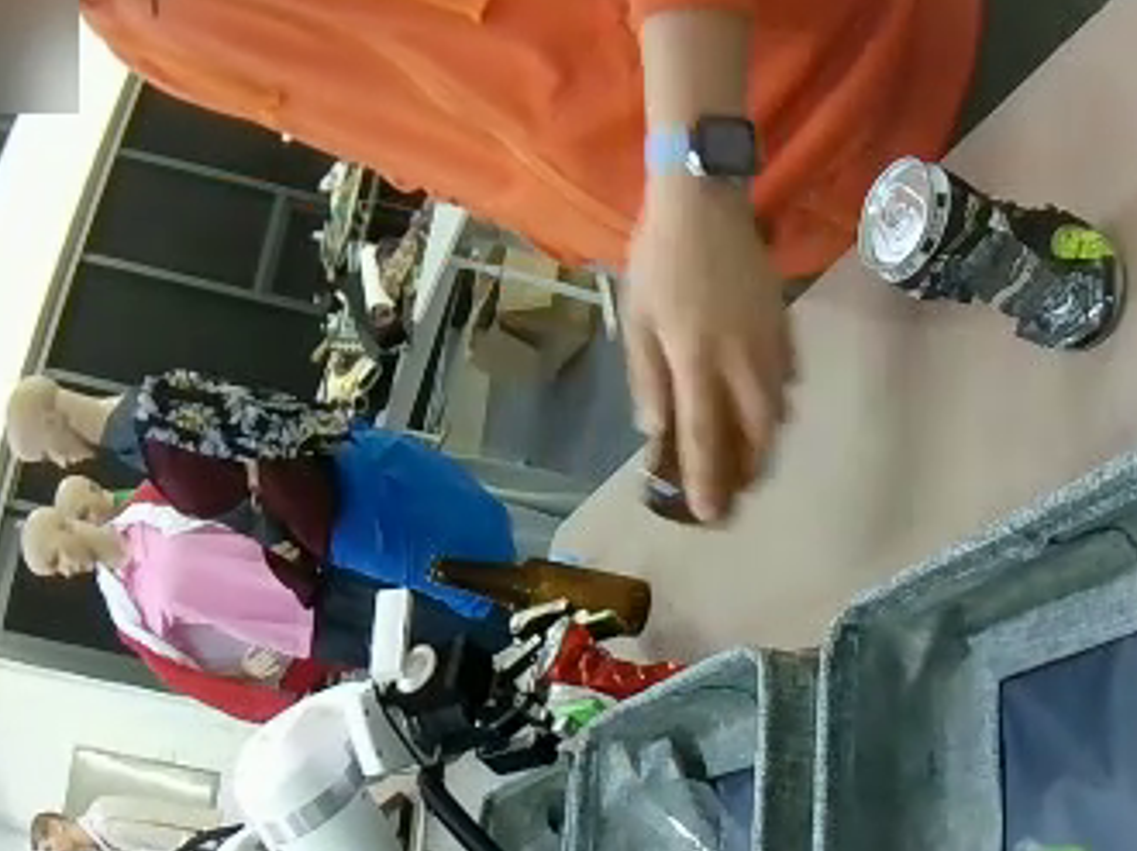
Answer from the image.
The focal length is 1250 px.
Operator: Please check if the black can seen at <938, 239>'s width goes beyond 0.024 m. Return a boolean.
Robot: True
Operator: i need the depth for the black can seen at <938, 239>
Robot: 0.519 m
